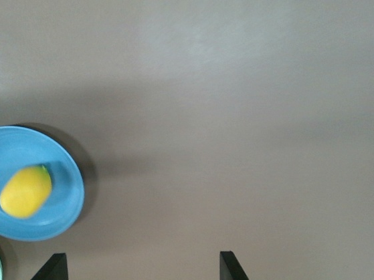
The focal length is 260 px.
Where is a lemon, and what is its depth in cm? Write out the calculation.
Position in the image: (26, 192)
Edges: (8, 213), (46, 168)
Span in pixels = √((46 − 8)² + (213 − 168)²) = 59 px
True span ≈ 8.5 cm
Distance = focal length × true span / span in pixels = 260 × 8.5 / 59 = 37.5 cm
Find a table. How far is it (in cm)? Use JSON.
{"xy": [226, 134], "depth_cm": 41.9}
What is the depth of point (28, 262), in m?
0.497
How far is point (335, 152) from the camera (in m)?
0.433
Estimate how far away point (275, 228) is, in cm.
48.1
